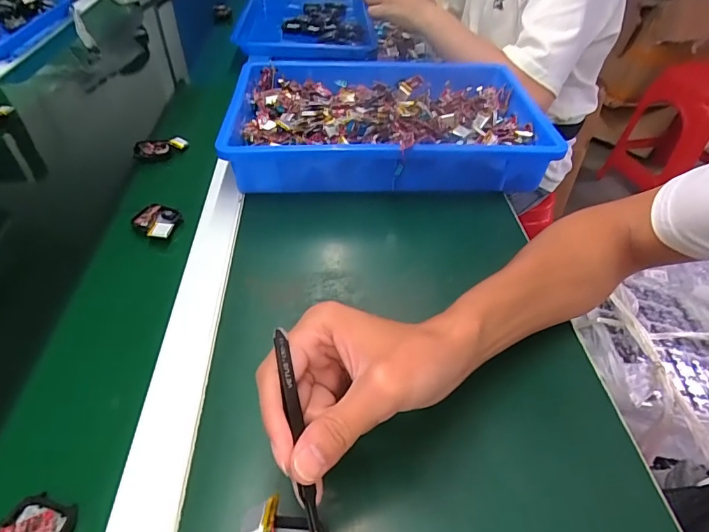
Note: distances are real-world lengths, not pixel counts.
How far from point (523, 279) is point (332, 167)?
0.24m

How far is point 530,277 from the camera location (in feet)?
1.09

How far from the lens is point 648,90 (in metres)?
1.57

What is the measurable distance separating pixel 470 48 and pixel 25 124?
73.90 inches

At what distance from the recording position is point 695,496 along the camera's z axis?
38.4 centimetres

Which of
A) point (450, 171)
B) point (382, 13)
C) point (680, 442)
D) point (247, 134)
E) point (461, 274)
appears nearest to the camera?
point (461, 274)

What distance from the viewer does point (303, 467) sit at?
0.21 metres

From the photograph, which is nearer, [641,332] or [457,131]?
[457,131]

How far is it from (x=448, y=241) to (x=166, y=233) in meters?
0.29

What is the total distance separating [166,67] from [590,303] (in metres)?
1.81

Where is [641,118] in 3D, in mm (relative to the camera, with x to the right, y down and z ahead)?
(1053, -539, 1642)

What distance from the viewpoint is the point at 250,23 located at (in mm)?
880

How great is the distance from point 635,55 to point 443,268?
156.6 cm

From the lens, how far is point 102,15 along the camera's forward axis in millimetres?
1058

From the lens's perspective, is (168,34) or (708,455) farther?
(168,34)

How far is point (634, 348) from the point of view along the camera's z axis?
672 millimetres

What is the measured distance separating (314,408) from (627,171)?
189.9 centimetres

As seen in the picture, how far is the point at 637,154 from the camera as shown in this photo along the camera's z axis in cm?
172.8

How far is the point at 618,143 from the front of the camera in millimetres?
1688

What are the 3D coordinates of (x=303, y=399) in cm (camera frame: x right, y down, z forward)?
(-2.9, 7.6, 25.6)

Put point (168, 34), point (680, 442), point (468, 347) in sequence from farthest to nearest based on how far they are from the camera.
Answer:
point (168, 34) → point (680, 442) → point (468, 347)

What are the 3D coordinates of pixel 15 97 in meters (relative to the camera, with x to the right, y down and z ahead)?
(-1.295, -0.644, 1.711)
